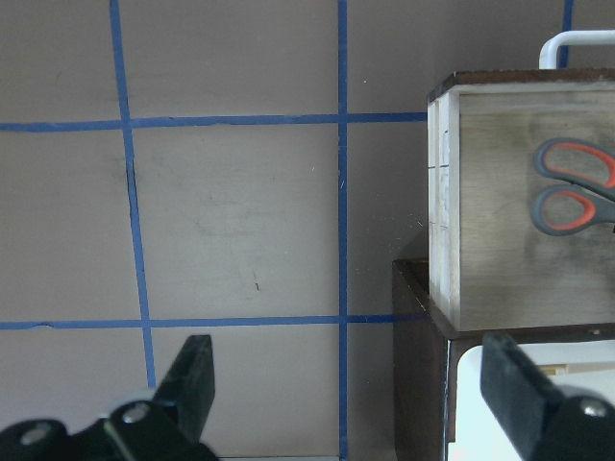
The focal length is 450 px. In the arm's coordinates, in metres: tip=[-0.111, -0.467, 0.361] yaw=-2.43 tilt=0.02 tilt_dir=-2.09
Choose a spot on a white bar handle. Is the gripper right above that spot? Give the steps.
White bar handle: pixel (573, 37)
Where the gripper would land: (325, 201)
Offset right in the image ≈ 0.190 m
Offset up in the image ≈ 0.144 m
Image right, in the arm's axes = (cos(yaw), sin(yaw)) = (cos(-2.43), sin(-2.43)) = (-0.757, -0.653)
Image up, in the arm's axes = (-sin(yaw), cos(yaw)) = (0.653, -0.757)
Move = offset right × image right + offset up × image up = 0.190 × (-0.757, -0.653) + 0.144 × (0.653, -0.757) = (-0.050, -0.233) m
Target = tip + move = (-0.111, -0.467) + (-0.050, -0.233) = (-0.161, -0.700) m
Length of the move = √((-0.050)² + (-0.233)²) = 0.238 m
Lined up (within 0.02 m)? 0.238 ≥ 0.02, so no
